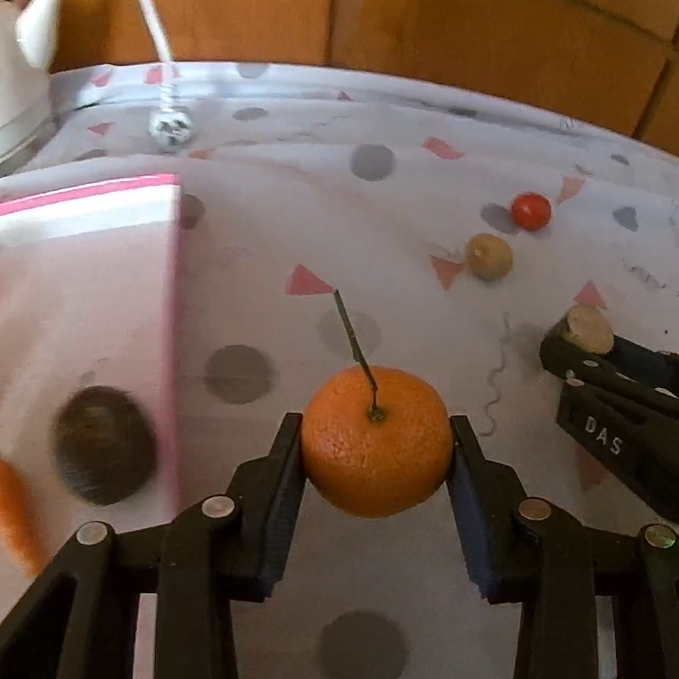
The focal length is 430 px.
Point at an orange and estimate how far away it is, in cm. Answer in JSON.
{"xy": [376, 440], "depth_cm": 9.6}
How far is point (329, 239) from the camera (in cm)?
24.1
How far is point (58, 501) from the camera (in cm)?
11.8
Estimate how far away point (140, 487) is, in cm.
12.3
